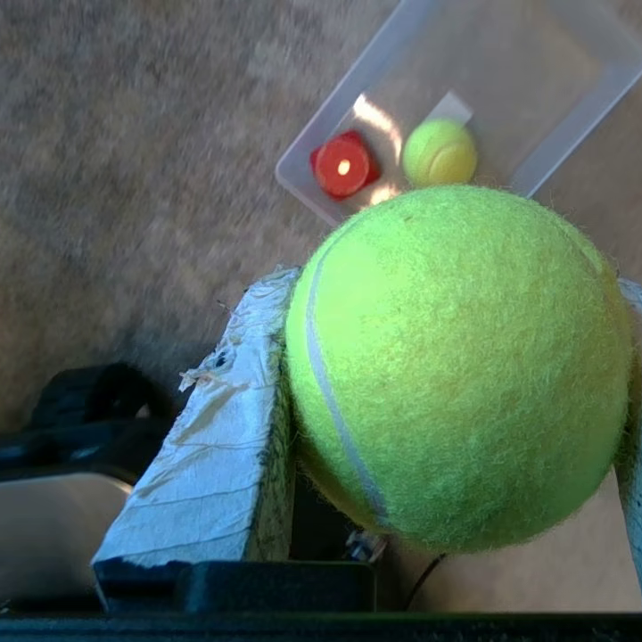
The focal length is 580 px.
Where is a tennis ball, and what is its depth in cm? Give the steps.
Location: (440, 154)
Opposite edges: (402, 156), (475, 148)
Apparent size = √((475 - 402)² + (156 - 148)²) = 73 px
Actual size ≈ 6.2 cm
Depth = focal length × actual size / apparent size = 580 × 6.2 / 73 = 49.3 cm
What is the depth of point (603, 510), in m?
0.670
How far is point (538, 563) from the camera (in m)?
0.696
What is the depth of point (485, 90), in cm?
52.4
